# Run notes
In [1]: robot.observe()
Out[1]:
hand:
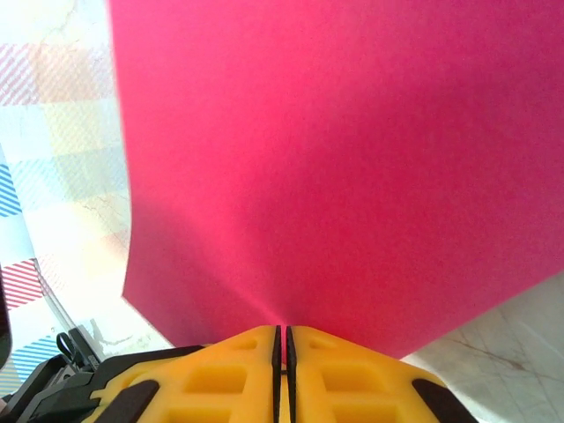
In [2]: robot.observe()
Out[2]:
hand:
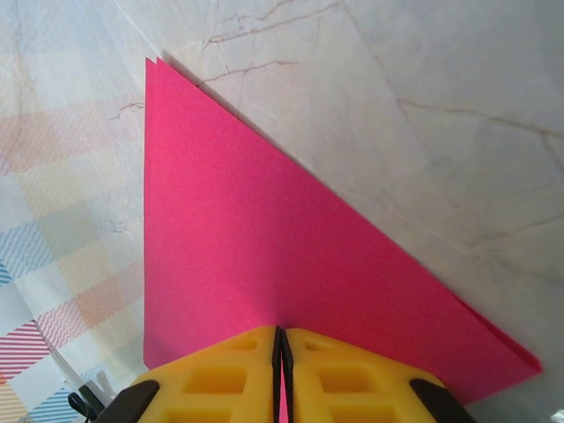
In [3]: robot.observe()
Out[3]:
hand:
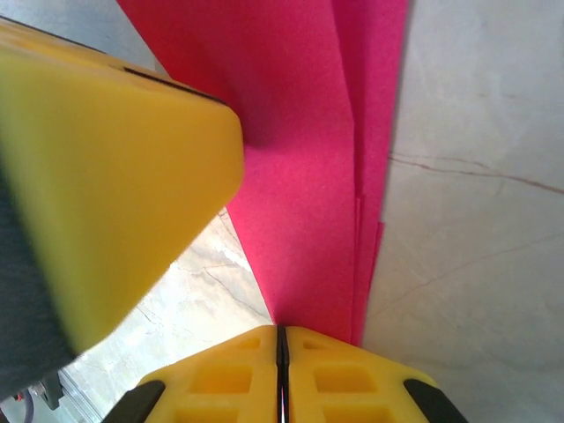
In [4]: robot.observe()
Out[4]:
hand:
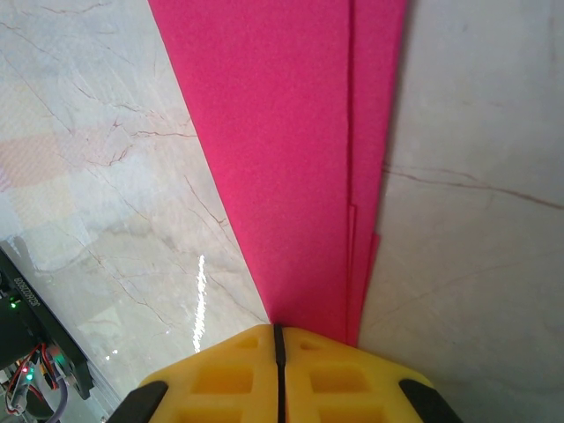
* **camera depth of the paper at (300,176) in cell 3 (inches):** 2.7
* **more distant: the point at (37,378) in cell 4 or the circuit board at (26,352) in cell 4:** point at (37,378) in cell 4
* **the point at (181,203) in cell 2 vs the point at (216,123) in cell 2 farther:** point at (181,203) in cell 2
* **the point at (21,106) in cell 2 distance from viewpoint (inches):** 6.2
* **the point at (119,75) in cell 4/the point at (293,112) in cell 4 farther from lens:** point at (119,75) in cell 4
